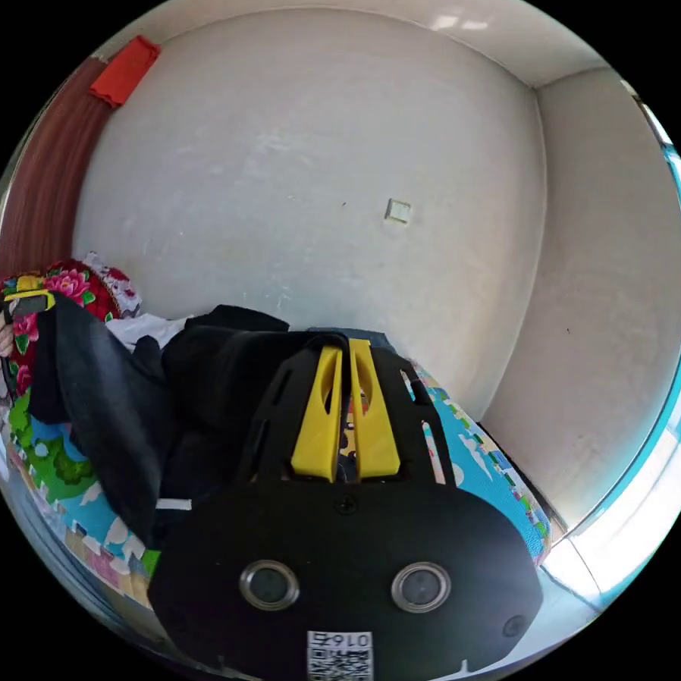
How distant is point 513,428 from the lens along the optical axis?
1431mm

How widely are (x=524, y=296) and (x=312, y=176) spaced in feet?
5.915

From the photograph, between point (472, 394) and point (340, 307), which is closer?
point (340, 307)

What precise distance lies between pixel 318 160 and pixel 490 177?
116.1 cm

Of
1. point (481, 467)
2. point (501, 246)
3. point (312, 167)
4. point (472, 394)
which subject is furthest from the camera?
point (472, 394)

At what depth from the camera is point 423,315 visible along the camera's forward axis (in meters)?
1.277

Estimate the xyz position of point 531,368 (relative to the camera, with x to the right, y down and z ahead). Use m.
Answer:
(1.593, 0.234, 1.331)

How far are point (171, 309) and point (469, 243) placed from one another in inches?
75.50

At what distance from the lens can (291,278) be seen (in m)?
1.106

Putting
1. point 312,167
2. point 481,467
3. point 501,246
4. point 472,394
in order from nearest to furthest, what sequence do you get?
point 481,467, point 312,167, point 501,246, point 472,394

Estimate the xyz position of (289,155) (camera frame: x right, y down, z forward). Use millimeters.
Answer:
(-280, -984, 858)

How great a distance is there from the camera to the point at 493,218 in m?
1.086

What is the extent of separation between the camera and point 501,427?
156.6 cm

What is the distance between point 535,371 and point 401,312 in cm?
130.0

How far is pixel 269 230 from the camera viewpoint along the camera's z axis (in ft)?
3.286

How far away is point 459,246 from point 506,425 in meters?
1.639

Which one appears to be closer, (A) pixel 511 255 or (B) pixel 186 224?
(B) pixel 186 224

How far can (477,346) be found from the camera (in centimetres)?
145.0

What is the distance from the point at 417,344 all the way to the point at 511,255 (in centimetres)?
102.4

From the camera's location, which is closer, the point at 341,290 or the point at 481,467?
the point at 481,467

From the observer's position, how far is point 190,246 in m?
0.961

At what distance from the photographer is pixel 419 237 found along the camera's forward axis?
1096mm

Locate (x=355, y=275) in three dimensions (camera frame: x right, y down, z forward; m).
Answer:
(0.080, -0.358, 1.136)
